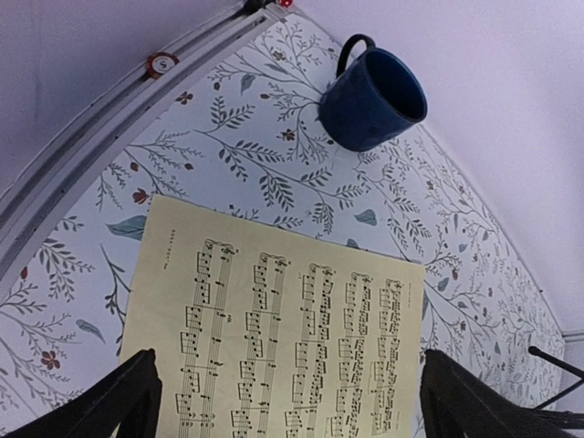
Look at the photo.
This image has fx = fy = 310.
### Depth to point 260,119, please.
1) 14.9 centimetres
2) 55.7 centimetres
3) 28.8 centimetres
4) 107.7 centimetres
3

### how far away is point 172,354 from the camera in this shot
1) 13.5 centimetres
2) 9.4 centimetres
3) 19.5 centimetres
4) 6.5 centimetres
3

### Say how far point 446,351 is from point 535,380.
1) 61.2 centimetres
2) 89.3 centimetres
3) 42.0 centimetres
3

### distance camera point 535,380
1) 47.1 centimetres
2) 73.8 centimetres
1

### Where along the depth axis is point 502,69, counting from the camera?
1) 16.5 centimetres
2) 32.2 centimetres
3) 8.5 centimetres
2

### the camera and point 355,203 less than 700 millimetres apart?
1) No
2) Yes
2

